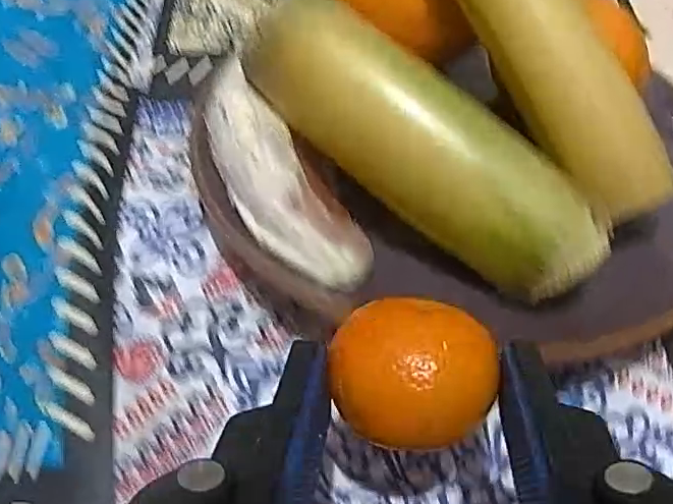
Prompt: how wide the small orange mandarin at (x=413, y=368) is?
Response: ~3.0 cm

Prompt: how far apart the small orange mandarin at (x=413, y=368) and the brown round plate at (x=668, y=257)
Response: ~11.7 cm

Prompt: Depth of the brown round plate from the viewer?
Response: ~18.8 cm

